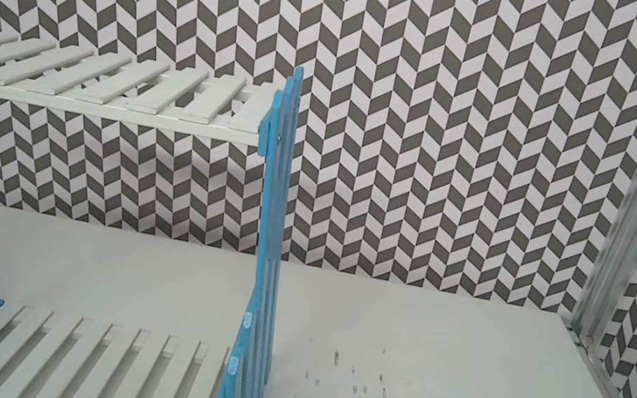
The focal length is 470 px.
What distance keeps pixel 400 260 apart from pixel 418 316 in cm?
8.1

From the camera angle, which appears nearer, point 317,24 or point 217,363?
point 217,363

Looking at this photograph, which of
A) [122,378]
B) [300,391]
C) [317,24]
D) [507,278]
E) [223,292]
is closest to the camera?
[122,378]

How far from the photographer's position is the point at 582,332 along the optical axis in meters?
0.67

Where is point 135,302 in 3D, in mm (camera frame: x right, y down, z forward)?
(-214, 113, 540)

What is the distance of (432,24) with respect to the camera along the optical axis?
536 millimetres

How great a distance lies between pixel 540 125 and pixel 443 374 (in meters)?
0.30

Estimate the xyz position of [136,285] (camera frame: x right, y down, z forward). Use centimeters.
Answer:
(-22.4, 9.9, 56.7)

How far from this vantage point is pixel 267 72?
568 mm

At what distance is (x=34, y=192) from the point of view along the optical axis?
65.4 cm

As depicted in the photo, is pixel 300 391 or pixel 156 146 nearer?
pixel 300 391

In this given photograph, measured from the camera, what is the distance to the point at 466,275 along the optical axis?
672 millimetres

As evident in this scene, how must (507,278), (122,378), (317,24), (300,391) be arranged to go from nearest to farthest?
(122,378) → (300,391) → (317,24) → (507,278)

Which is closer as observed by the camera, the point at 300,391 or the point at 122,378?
the point at 122,378

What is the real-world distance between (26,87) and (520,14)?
494 mm

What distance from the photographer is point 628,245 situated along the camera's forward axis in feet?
1.99

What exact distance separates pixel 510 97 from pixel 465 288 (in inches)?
10.20

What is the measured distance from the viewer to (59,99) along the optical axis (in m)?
0.27

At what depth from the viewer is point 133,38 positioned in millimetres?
559

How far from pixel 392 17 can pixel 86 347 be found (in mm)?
465

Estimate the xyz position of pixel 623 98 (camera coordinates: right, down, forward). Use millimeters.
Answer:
(352, -110, 559)

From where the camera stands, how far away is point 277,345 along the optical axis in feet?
1.75

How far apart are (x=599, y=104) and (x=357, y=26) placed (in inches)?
11.55
